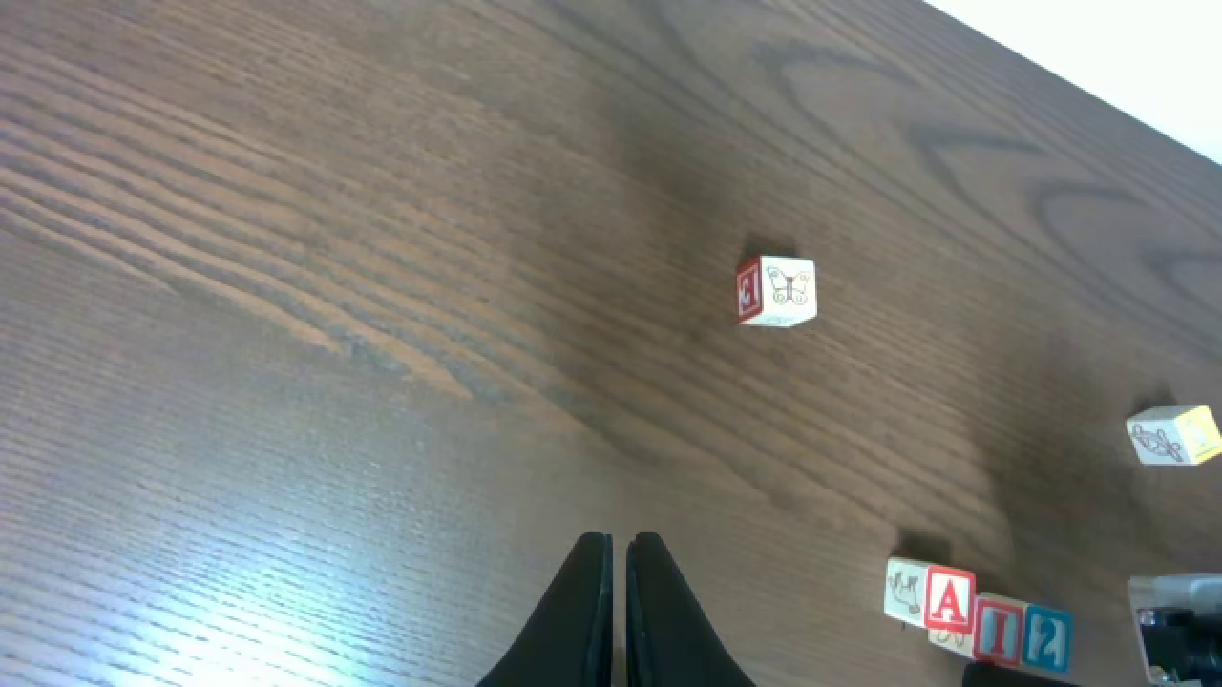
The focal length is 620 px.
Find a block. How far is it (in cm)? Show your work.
Position in the image: (1173, 430)
Opposite edges: (1174, 407), (1174, 464)
Span in pixels = 464 - 407 = 57 px
Real span ~ 3.5 cm
Depth = focal length * real span / span in pixels = 620 * 3.5 / 57 = 38.1 cm
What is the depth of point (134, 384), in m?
0.258
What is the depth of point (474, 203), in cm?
31.0
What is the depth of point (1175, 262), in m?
0.432
